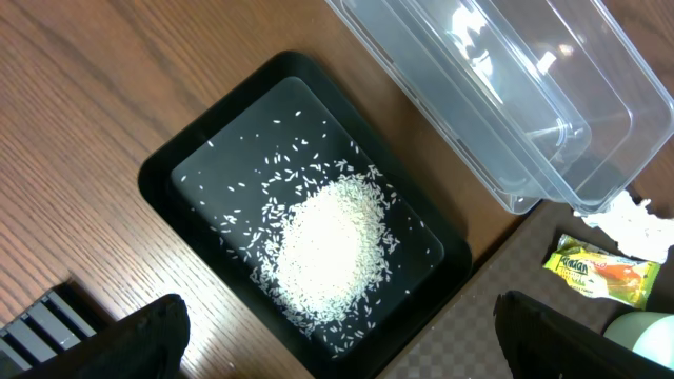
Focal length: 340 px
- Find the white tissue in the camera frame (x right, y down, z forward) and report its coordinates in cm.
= (34.4, 4.8, 38.3)
